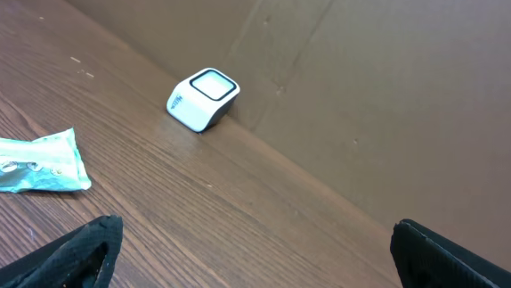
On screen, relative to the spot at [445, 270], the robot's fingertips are higher.
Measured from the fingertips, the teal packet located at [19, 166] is 10.7 inches away.
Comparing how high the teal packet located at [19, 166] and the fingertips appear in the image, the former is higher.
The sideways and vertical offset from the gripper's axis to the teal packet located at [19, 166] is 8.5 inches to the left and 2.7 inches down.
